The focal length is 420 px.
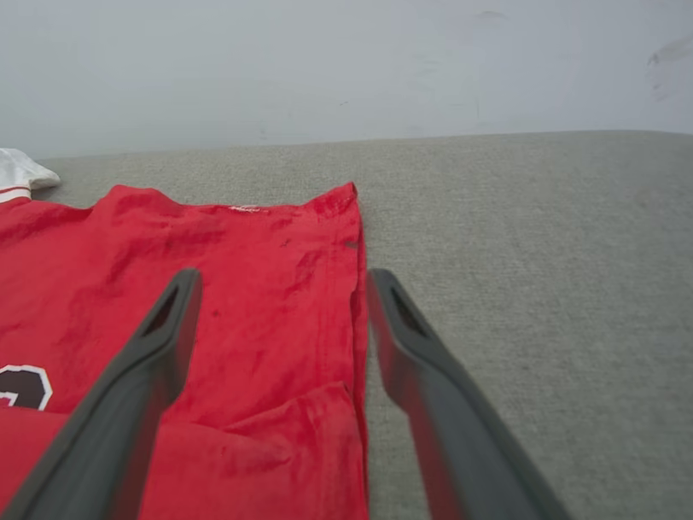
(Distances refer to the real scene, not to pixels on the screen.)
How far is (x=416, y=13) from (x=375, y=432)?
0.465m

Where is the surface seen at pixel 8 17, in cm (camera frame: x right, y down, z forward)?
(-41.8, -30.5, 45.0)

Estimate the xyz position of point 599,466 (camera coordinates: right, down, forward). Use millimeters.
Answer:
(93, 77, 168)

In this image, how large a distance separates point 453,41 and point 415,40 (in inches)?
1.69

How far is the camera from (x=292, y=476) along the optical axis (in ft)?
0.506

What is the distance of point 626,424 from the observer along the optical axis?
7.09 inches

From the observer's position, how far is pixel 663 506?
15.9 centimetres

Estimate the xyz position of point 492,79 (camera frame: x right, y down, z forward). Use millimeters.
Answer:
(171, -214, 524)

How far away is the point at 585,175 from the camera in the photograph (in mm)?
327

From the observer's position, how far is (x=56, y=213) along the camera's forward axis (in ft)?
0.906

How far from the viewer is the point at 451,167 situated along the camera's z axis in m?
0.343

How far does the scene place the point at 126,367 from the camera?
0.072 metres

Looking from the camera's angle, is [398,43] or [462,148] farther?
[398,43]

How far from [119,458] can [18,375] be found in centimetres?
17.7

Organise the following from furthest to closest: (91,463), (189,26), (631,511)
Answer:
1. (189,26)
2. (631,511)
3. (91,463)

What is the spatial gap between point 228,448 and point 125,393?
0.340 feet

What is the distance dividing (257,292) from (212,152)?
0.729 ft

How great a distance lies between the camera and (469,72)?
1.700 ft

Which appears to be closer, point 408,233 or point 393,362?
point 393,362

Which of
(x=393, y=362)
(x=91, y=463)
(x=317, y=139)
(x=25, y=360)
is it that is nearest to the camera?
(x=91, y=463)

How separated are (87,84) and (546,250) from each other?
0.567 metres

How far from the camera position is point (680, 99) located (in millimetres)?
540

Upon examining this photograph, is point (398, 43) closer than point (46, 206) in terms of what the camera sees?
No
